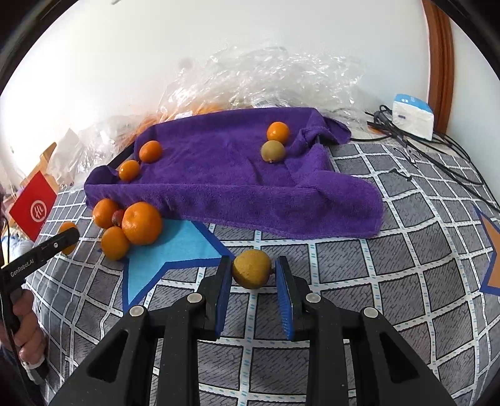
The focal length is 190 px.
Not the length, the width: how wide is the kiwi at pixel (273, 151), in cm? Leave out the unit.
2.7
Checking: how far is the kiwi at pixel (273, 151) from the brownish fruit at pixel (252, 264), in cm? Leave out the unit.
13.8
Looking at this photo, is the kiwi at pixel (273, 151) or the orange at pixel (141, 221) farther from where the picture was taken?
kiwi
